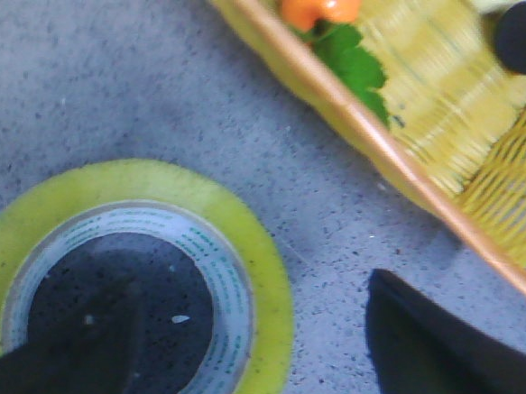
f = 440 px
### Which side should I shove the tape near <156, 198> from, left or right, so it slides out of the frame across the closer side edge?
right

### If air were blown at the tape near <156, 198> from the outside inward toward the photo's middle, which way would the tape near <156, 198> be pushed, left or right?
right

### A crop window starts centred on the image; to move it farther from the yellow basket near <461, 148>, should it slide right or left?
left

